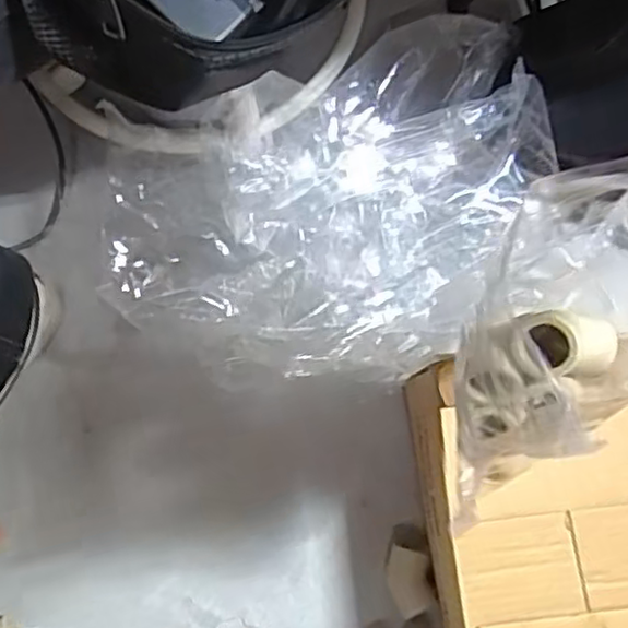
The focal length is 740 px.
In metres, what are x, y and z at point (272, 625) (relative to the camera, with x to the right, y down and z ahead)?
(-0.031, 0.228, 0.548)

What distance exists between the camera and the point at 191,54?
32.5cm

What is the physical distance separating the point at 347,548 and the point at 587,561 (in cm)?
17.5

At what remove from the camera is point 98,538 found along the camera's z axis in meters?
0.561

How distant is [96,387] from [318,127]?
264 mm

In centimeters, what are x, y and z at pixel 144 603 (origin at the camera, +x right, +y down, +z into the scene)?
(-12.7, 21.7, 55.2)

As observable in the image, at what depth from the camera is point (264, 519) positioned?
569 millimetres

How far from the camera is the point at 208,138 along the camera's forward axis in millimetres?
509

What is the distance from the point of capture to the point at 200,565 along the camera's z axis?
560 mm

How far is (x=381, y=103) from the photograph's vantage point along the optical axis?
0.514m

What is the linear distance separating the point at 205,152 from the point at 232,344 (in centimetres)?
14.1

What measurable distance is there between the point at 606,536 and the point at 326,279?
287 millimetres

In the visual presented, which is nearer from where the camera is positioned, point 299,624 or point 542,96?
point 542,96

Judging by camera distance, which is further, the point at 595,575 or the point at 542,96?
the point at 595,575

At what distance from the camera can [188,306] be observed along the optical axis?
1.580 ft

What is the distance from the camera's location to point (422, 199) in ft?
1.703

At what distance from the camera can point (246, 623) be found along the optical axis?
548 mm

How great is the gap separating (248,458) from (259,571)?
84 millimetres

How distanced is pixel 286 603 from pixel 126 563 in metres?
0.125

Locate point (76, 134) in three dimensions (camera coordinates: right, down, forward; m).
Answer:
(-0.196, -0.148, 0.599)
